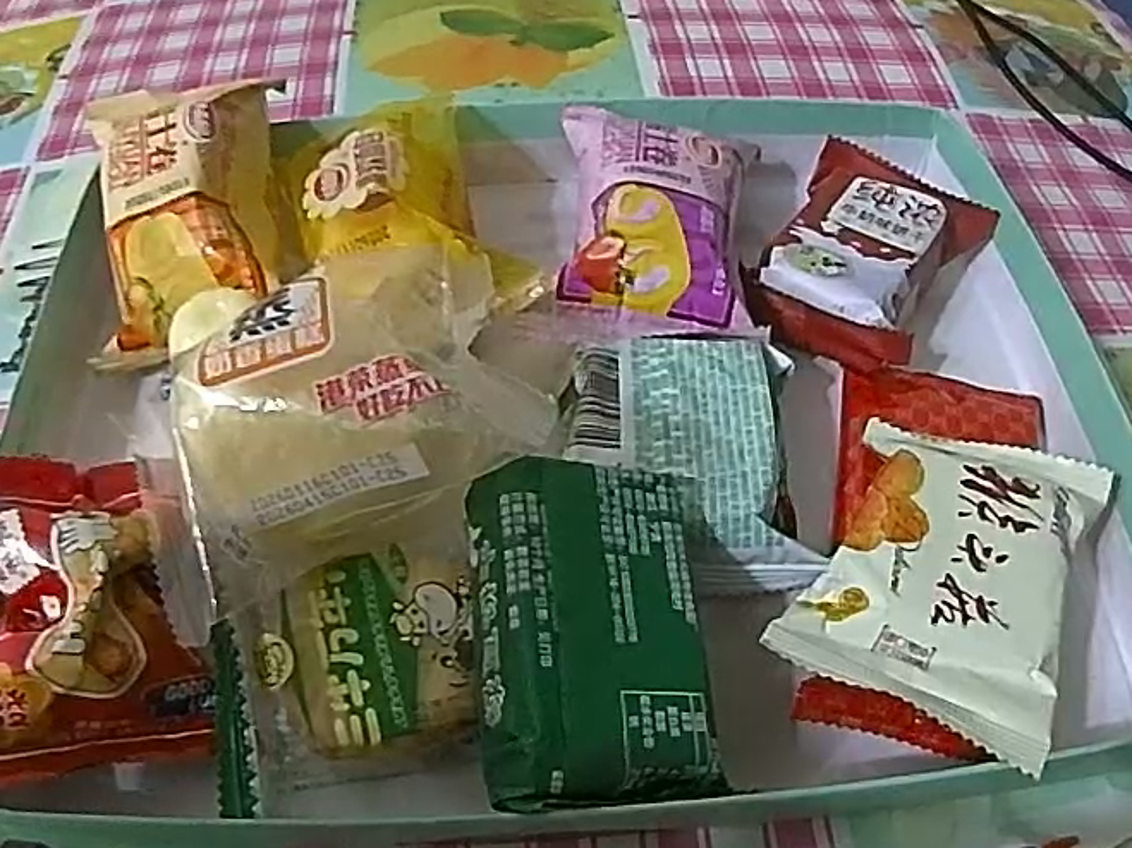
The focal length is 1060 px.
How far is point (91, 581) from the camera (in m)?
0.206
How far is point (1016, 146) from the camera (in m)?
0.359
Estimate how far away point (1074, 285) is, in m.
0.316
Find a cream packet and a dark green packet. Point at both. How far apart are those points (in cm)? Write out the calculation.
Cream packet: pixel (943, 613), depth ≈ 21.1 cm
Dark green packet: pixel (581, 558), depth ≈ 20.9 cm
Difference across the image ≈ 7.9 cm
Depth difference = 21.1 − 20.9 = 0.2 cm
Straight-line distance = √(difference across the image² + depth difference²) = √(7.9² + 0.2²) = 7.9 cm
